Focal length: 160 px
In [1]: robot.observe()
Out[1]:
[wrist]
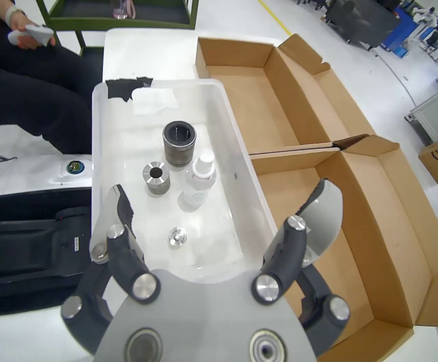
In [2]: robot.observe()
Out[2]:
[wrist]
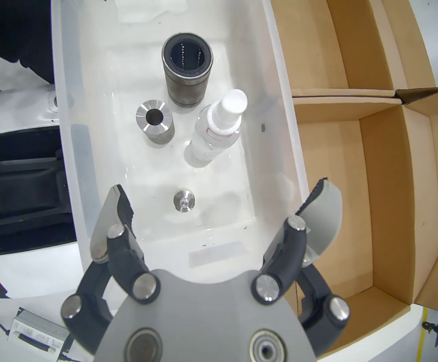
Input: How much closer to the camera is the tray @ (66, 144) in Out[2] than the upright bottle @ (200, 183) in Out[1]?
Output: 7.9 centimeters
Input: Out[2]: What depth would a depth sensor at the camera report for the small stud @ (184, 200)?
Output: 21.8 centimeters
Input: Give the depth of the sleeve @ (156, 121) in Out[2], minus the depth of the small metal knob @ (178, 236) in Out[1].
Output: -6.2 centimeters
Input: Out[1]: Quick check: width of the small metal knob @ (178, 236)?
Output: 2.6 centimeters
